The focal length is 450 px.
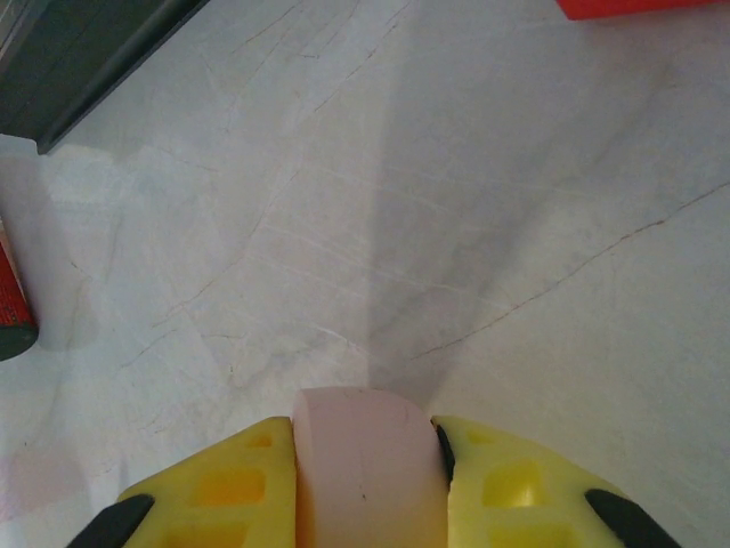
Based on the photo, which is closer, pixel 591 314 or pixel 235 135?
pixel 591 314

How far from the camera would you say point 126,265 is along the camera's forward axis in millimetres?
214

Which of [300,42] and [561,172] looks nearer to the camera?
[561,172]

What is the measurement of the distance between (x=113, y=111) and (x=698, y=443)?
0.814 feet

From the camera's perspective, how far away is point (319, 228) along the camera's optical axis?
0.133 metres

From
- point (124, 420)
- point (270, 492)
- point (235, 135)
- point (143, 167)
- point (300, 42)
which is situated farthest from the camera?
point (124, 420)

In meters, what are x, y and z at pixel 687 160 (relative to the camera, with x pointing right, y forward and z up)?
(0.057, 0.077, 0.020)

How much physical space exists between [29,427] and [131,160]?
250mm

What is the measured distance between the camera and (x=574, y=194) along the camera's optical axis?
89 millimetres

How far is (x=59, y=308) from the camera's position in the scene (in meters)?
0.273

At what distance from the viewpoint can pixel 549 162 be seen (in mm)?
91

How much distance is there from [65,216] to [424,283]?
24.2 centimetres

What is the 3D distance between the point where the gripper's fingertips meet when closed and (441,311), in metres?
0.036

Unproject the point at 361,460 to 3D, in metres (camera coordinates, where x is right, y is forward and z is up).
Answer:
(0.000, 0.069, -0.028)

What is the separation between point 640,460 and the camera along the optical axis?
0.276 feet

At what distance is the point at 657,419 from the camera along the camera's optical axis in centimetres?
8.2

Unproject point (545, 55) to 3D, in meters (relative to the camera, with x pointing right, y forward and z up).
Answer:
(0.038, 0.091, 0.045)

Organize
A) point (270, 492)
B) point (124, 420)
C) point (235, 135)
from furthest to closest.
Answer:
point (124, 420), point (235, 135), point (270, 492)

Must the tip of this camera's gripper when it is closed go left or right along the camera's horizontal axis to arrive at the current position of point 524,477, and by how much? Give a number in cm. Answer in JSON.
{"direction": "right", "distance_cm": 2.3}

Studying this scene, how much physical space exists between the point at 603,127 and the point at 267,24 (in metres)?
0.108

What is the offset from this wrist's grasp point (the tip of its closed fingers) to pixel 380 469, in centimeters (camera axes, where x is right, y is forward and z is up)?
(0.2, -2.4, 0.5)

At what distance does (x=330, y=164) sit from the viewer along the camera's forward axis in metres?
0.129

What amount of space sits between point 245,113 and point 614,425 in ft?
0.452

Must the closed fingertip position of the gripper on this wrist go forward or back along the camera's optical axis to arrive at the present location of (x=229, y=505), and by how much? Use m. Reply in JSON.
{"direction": "back", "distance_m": 0.029}

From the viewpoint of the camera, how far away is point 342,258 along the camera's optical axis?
128mm

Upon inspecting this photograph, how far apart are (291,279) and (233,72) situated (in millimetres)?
76
